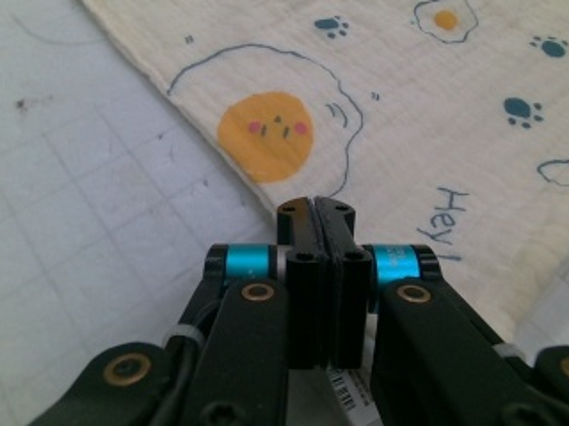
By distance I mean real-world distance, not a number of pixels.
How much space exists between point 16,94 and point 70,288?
0.266 ft

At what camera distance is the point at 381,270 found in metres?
0.081

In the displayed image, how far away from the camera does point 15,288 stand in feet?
0.334

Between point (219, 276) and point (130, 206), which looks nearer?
point (219, 276)

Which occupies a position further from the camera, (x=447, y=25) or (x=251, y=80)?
(x=447, y=25)

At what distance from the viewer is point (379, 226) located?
0.400ft

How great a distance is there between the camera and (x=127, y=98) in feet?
0.456

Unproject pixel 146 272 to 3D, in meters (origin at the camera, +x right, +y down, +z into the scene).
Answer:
(-0.039, 0.017, 0.108)

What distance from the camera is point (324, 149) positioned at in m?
0.135

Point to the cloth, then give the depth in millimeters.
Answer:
(447, 107), 152 millimeters

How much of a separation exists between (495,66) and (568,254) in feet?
0.289

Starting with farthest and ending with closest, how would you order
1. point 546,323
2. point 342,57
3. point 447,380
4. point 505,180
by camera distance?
point 342,57, point 505,180, point 546,323, point 447,380

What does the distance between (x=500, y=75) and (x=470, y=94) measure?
0.021 m

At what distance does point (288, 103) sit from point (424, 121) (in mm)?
51

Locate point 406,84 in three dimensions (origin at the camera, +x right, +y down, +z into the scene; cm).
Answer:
(4.9, -5.2, 15.6)

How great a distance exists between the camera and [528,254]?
0.122m

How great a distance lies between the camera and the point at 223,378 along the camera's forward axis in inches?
2.02

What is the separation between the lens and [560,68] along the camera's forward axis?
6.71 inches
